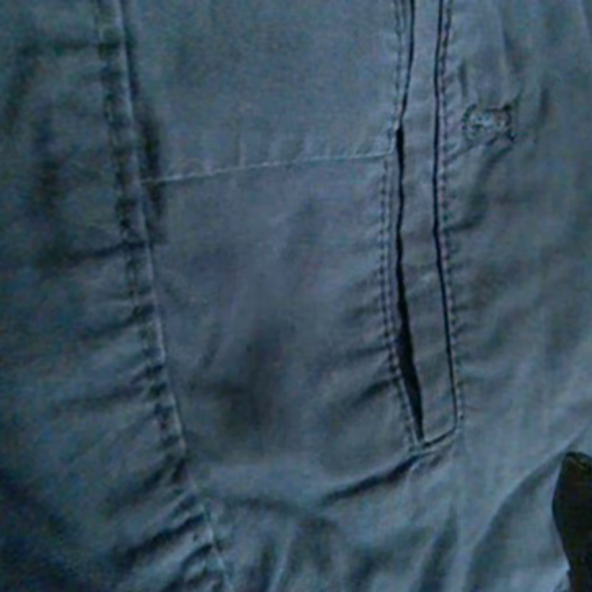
> how far in front of the tool tip is the cloth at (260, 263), along the approach
Use cm. Roughly is fine. Digits only.
2
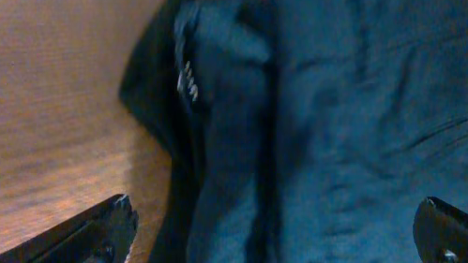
> how far in front of the tool tip is the cloth at (371, 138), along the approach
Use cm. Roughly is fine. Digits only.
6
